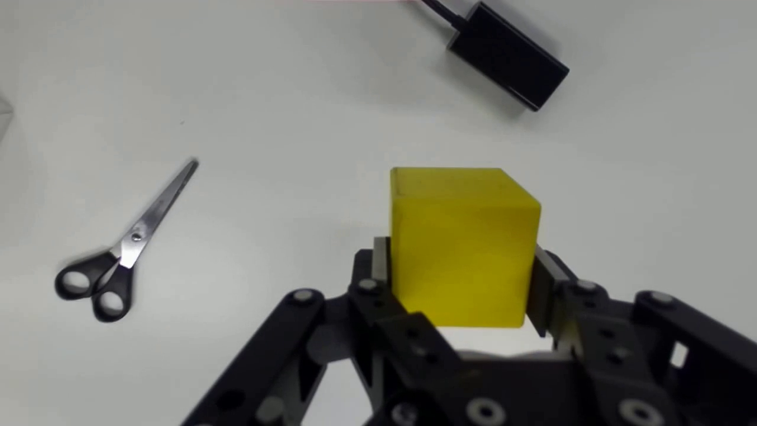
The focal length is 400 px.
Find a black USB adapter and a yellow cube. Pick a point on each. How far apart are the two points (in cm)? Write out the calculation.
Black USB adapter: at (509, 57), depth ≈ 21.3 cm
Yellow cube: at (464, 261), depth ≈ 14.3 cm
Gap across the image ≈ 10.7 cm
Depth gap = 21.3 - 14.3 = 7.0 cm
Straight-line distance = sqrt(gap across the image^2 + depth gap^2) = sqrt(10.7^2 + 7.0^2) = 12.8 cm
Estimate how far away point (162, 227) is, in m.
0.27
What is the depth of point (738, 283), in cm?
28.1
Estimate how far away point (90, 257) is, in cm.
28.0
